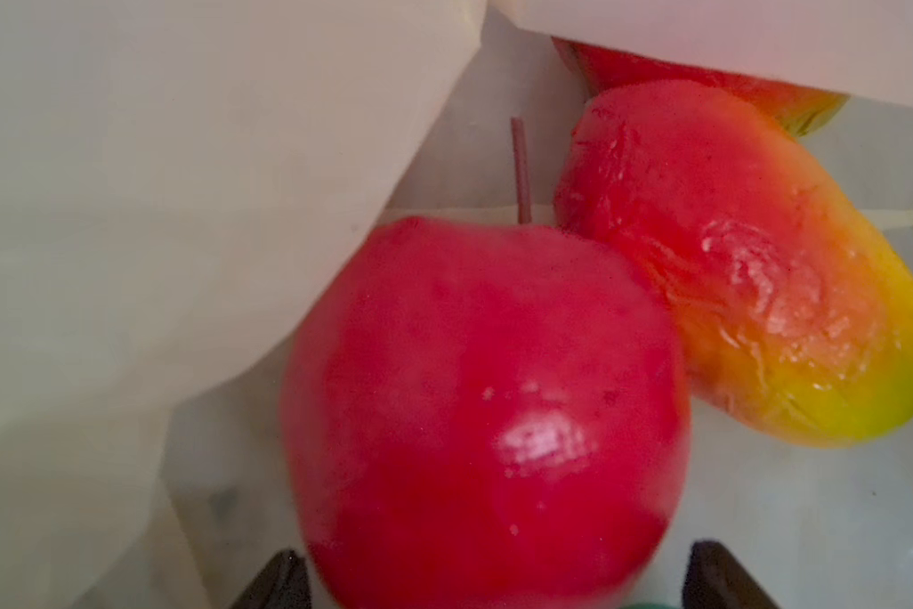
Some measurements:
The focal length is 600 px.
wrist camera vertical offset from the tool axis to the stemmed red toy apple located at <482, 423>
Answer in mm. Reply in plain English.

A correction of 31 mm up.

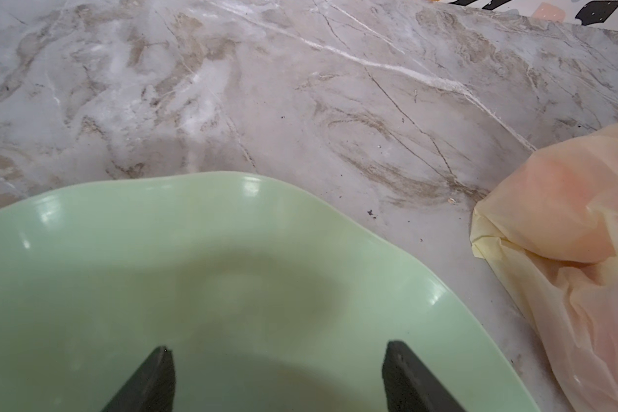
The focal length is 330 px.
wrist camera vertical offset from the tool axis to the pale green plate located at <67, 276>
Answer in mm. Reply in plain English.

A correction of 13 mm up.

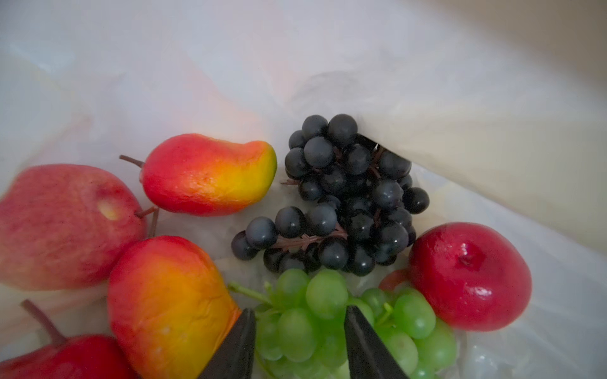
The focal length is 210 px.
wrist camera vertical offset from the tool axis to the paler apple located at <62, 226>
Answer in mm. Reply in plain English.

A correction of 34 mm up.

